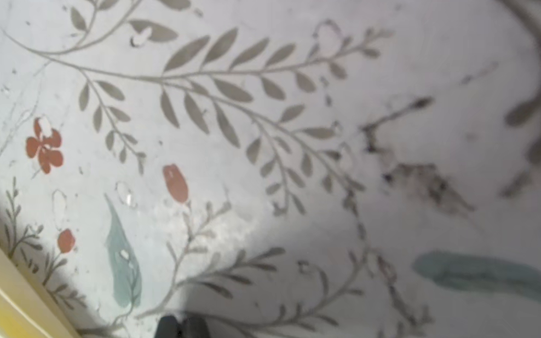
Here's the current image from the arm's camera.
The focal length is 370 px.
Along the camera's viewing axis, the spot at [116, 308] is 10.8 centimeters out.
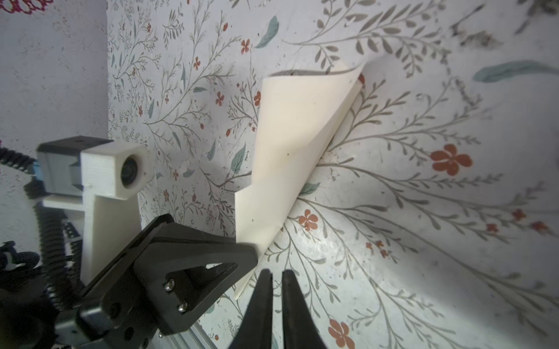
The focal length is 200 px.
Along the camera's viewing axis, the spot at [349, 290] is 12.9 centimeters out.
